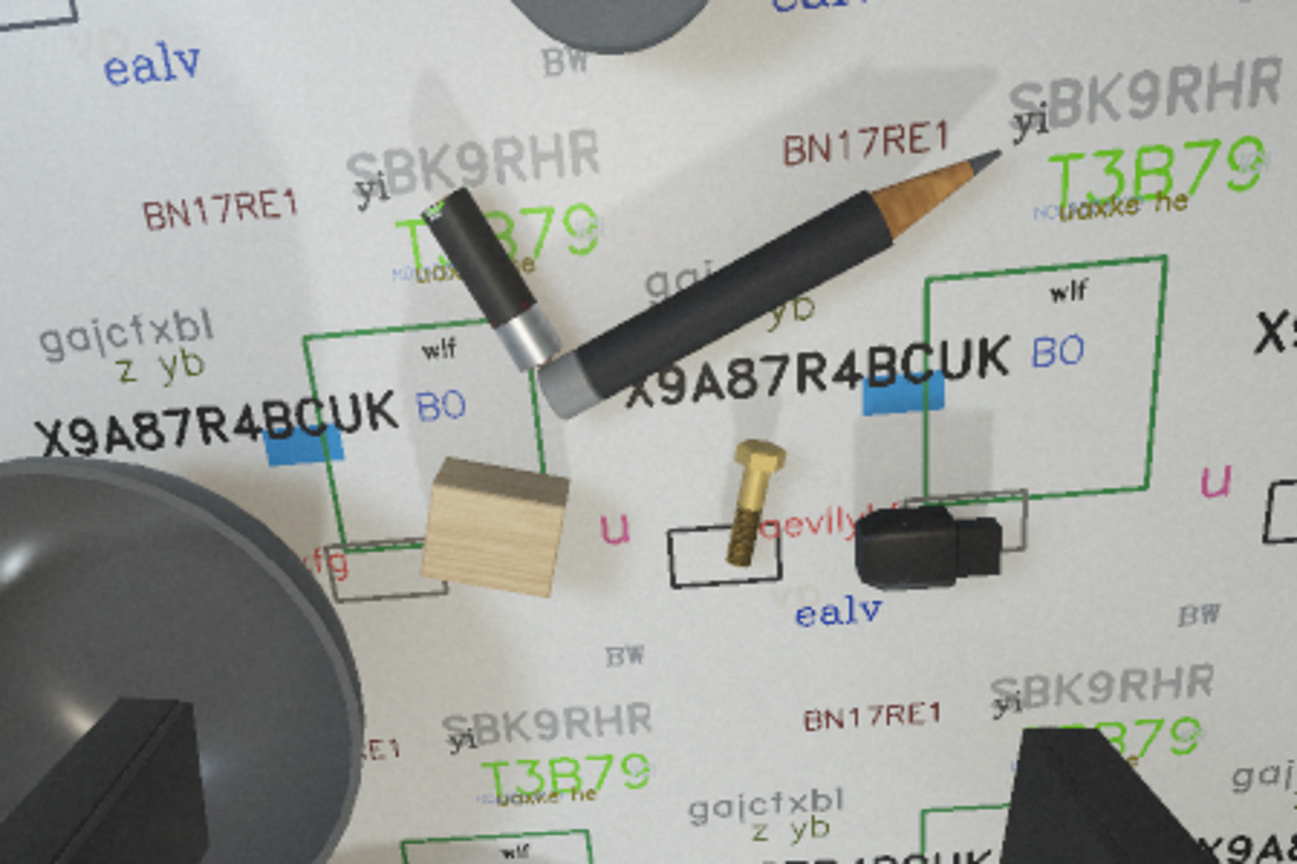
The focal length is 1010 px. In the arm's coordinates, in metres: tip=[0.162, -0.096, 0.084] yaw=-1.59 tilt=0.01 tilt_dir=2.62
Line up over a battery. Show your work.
Battery: at (492, 278)
Going straight down, the gripper lands at: (616, 424)
Error right in the picture ≈ -0.033 m
Error up in the picture ≈ 0.043 m
Picture right, in the arm's axes = (cos(yaw), sin(yaw)) = (cos(-1.59), sin(-1.59)) = (-0.019, -1.000)
Picture up, in the arm's axes = (-sin(yaw), cos(yaw)) = (1.000, -0.019)
Move = error right × picture right + error up × picture up = -0.033 × (-0.019, -1.000) + 0.043 × (1.000, -0.019) = (0.044, 0.032) m
New position = tip + move = (0.162, -0.096) + (0.044, 0.032) = (0.206, -0.064) m
Distance to move = √(0.044² + 0.032²) = 0.054 m
Lined up to begin with (within 0.02 m)? 0.054 ≥ 0.02, so no
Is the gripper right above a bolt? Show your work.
Bolt: at (752, 495)
Going straight down, the gripper lands at: (616, 424)
Error right in the picture ≈ 0.039 m
Error up in the picture ≈ -0.017 m
Picture right, in the arm's axes = (cos(yaw), sin(yaw)) = (cos(-1.59), sin(-1.59)) = (-0.019, -1.000)
Picture up, in the arm's axes = (-sin(yaw), cos(yaw)) = (1.000, -0.019)
Move = error right × picture right + error up × picture up = 0.039 × (-0.019, -1.000) + (-0.017) × (1.000, -0.019) = (-0.018, -0.039) m
New position = tip + move = (0.162, -0.096) + (-0.018, -0.039) = (0.144, -0.135) m
Distance to move = √((-0.018)² + (-0.039)²) = 0.043 m
Lined up (within 0.02 m)? 0.043 ≥ 0.02, so no
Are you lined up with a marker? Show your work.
Marker: at (746, 290)
Going straight down, the gripper lands at: (616, 424)
Error right in the picture ≈ 0.033 m
Error up in the picture ≈ 0.043 m
Picture right, in the arm's axes = (cos(yaw), sin(yaw)) = (cos(-1.59), sin(-1.59)) = (-0.019, -1.000)
Picture up, in the arm's axes = (-sin(yaw), cos(yaw)) = (1.000, -0.019)
Move = error right × picture right + error up × picture up = 0.033 × (-0.019, -1.000) + 0.043 × (1.000, -0.019) = (0.042, -0.034) m
New position = tip + move = (0.162, -0.096) + (0.042, -0.034) = (0.204, -0.130) m
Distance to move = √(0.042² + (-0.034)²) = 0.054 m
Lined up (within 0.02 m)? 0.054 ≥ 0.02, so no
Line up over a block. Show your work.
Block: at (495, 527)
Going straight down, the gripper lands at: (616, 424)
Error right in the picture ≈ -0.032 m
Error up in the picture ≈ -0.023 m
Picture right, in the arm's axes = (cos(yaw), sin(yaw)) = (cos(-1.59), sin(-1.59)) = (-0.019, -1.000)
Picture up, in the arm's axes = (-sin(yaw), cos(yaw)) = (1.000, -0.019)
Move = error right × picture right + error up × picture up = -0.032 × (-0.019, -1.000) + (-0.023) × (1.000, -0.019) = (-0.022, 0.032) m
New position = tip + move = (0.162, -0.096) + (-0.022, 0.032) = (0.140, -0.064) m
Distance to move = √((-0.022)² + 0.032²) = 0.039 m
Lined up to begin with (within 0.02 m)? 0.039 ≥ 0.02, so no
